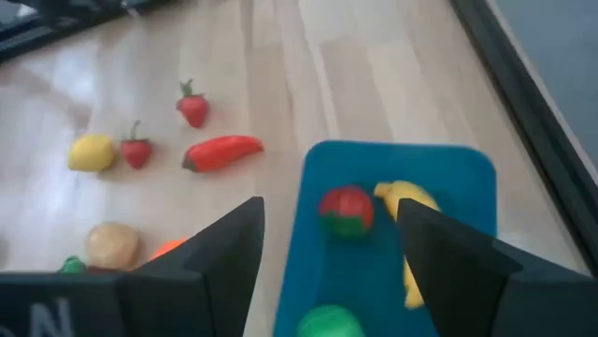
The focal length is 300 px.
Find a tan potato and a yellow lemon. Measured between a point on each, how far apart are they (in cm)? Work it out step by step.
Tan potato: at (113, 239), depth ~ 29.3 cm
Yellow lemon: at (92, 153), depth ~ 34.6 cm
Gap across the image ~ 10.4 cm
Depth gap = 34.6 - 29.3 = 5.3 cm
Total distance = sqrt(gap across the image**2 + depth gap**2) = sqrt(10.4**2 + 5.3**2) = 11.7 cm
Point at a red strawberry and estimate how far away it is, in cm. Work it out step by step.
Pixel: (192, 104)
Edge pixels: (181, 111), (203, 95)
Size in pixels = sqrt((203 - 181)**2 + (111 - 95)**2) = 27 px
True size ~ 3.2 cm
Distance = focal length * true size / size in pixels = 300 * 3.2 / 27 = 35.6 cm
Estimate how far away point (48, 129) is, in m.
0.436
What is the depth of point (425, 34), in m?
0.322
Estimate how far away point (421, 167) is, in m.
0.223
